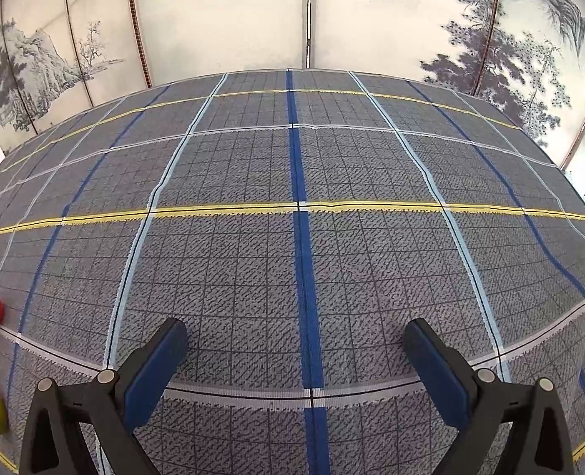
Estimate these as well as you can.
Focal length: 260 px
viewer distance to the spot at <185, 415>: 8.3 cm
viewer distance to the spot at <282, 457>: 7.4 cm
viewer distance to the spot at <450, 436>: 7.2 cm
